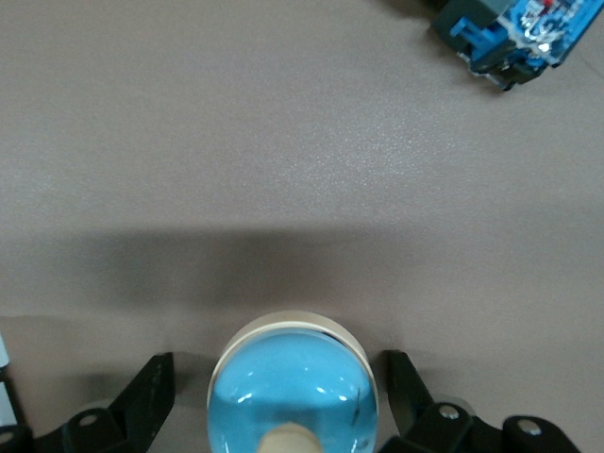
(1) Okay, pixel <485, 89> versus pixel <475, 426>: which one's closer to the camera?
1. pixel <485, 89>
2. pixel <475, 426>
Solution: 2
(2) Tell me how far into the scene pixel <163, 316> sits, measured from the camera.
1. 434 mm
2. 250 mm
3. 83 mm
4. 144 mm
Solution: 4
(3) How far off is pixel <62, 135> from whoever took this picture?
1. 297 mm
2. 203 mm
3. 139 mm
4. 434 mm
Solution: 3
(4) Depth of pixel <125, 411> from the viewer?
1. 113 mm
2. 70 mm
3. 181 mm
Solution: 1
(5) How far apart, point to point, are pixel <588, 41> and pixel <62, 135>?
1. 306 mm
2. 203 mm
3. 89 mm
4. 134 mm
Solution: 2
